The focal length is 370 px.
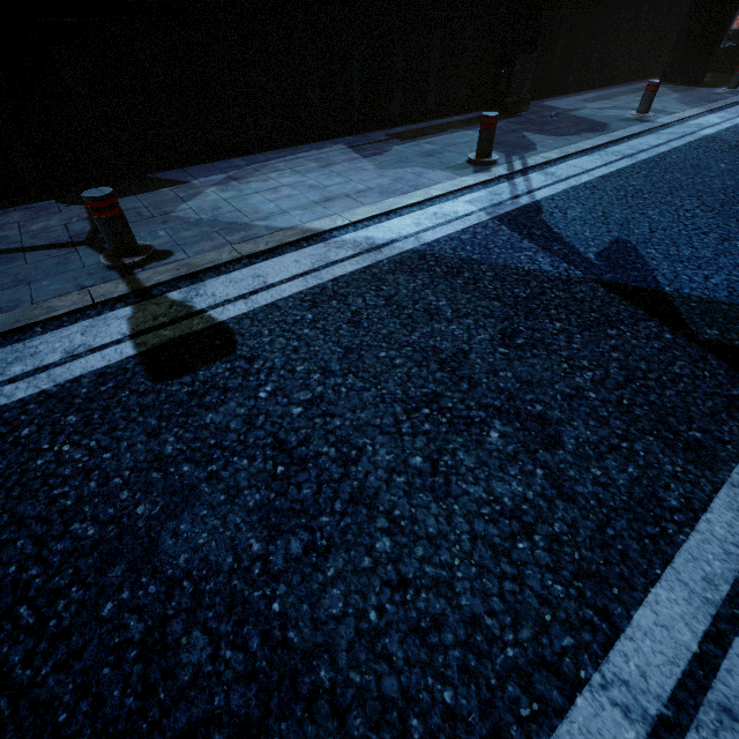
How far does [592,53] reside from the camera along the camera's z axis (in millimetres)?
9695

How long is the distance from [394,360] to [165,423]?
1.40 metres

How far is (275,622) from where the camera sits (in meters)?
1.39

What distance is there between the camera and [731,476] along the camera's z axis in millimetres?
1800

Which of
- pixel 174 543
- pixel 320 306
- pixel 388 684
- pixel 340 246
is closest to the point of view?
pixel 388 684

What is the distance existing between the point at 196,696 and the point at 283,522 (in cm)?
62

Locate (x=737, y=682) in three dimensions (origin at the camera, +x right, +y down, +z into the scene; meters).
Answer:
(1.24, 1.06, 1.25)

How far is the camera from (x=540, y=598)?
1.44 meters

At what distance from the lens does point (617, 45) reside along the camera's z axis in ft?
33.2

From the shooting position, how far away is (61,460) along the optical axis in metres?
1.91

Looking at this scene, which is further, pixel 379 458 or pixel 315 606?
pixel 379 458

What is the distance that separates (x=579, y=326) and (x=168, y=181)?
5.45m

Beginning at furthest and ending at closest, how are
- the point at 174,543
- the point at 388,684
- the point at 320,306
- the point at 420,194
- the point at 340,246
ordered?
the point at 420,194 → the point at 340,246 → the point at 320,306 → the point at 174,543 → the point at 388,684

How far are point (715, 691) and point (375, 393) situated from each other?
1.76m

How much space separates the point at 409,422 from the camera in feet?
6.77

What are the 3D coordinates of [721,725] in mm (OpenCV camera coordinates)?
(1119, 1134, 1176)

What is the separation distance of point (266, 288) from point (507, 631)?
9.04ft

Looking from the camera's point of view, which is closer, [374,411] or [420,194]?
[374,411]

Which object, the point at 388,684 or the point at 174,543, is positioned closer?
the point at 388,684

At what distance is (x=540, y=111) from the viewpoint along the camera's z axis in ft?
27.3

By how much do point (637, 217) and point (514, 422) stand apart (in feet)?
11.5

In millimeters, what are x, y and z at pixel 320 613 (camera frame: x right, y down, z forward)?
(-187, 931, 1409)

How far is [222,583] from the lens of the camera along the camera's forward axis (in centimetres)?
149
